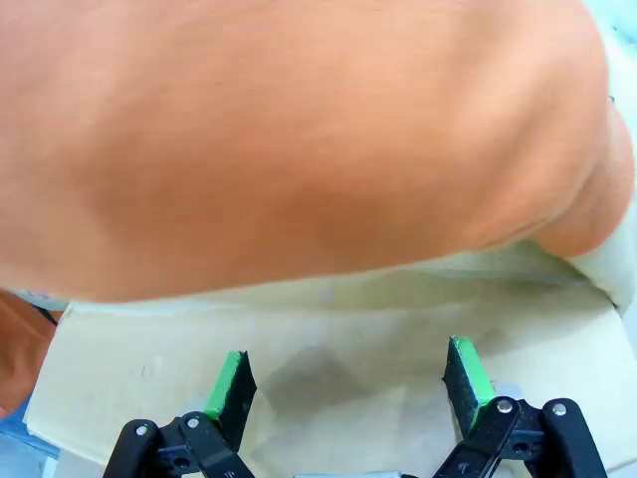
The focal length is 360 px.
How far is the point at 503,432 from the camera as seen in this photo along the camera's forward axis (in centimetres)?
9.3

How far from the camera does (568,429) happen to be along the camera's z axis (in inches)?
3.30

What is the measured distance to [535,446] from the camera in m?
0.092

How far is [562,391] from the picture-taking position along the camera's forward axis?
0.203 meters

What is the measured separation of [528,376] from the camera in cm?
22.0

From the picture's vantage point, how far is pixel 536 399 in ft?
0.672
